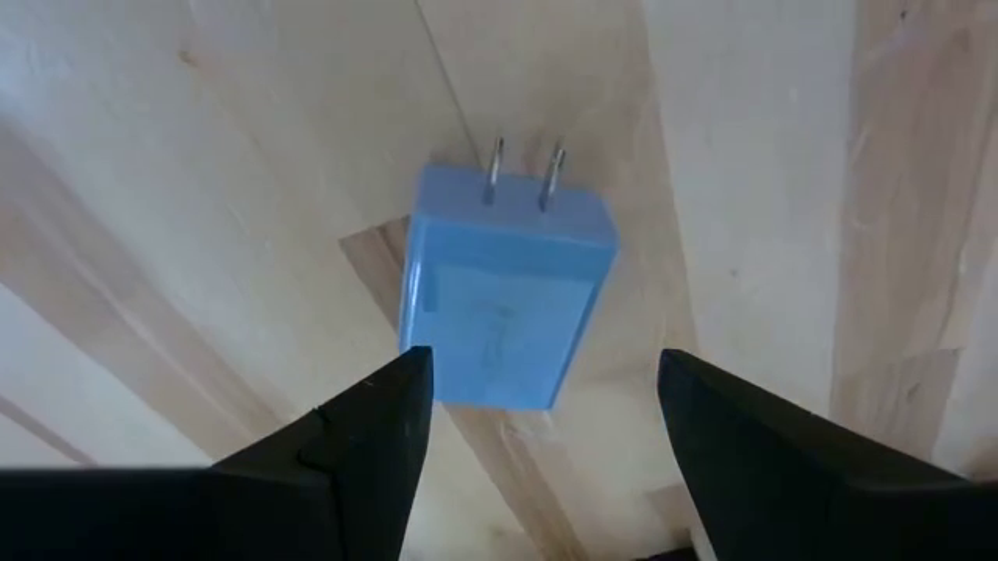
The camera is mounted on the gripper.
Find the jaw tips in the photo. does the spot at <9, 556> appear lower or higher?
Lower
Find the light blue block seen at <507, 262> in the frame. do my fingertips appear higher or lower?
Lower
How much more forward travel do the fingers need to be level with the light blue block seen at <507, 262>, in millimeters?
Around 7 mm
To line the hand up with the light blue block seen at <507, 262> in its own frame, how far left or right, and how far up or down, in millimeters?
Left 9 mm and up 22 mm
